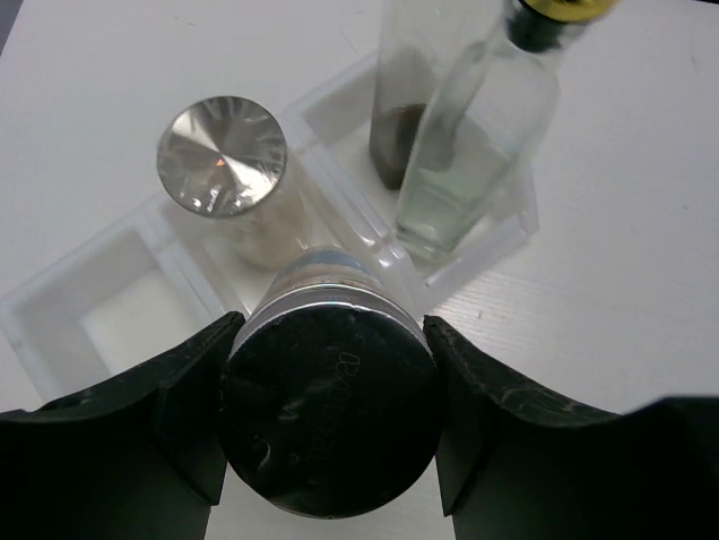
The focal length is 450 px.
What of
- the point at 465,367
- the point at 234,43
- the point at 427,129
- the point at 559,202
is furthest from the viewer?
the point at 234,43

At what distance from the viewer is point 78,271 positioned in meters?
0.303

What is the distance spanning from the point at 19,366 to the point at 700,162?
2.017 feet

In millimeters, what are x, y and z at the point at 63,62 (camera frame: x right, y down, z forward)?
(-283, -198, 416)

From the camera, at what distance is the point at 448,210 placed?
0.271 metres

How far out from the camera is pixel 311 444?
9.8 centimetres

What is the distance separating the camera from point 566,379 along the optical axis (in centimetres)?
36.1

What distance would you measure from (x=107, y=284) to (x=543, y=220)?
365 millimetres

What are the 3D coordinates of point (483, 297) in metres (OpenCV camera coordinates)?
(0.104, 0.023, 0.374)

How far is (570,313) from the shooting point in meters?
0.372

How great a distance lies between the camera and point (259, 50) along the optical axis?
1.374 feet

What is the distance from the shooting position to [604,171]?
396mm

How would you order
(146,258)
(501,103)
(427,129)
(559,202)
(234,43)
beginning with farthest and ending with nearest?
1. (234,43)
2. (559,202)
3. (146,258)
4. (427,129)
5. (501,103)

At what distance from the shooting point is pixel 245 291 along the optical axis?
1.217 feet

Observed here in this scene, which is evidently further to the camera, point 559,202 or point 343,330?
point 559,202

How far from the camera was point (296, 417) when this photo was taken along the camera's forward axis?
0.098m

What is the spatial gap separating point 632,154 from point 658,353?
0.176 meters

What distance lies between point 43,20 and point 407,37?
40.5 centimetres

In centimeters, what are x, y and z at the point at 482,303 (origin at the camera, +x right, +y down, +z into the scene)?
(10.2, 2.8, 37.3)

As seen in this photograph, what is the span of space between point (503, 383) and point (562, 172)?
35.9 centimetres

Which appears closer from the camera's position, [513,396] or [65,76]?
[513,396]

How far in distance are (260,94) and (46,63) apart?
8.26 inches

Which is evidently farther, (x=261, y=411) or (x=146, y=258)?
(x=146, y=258)
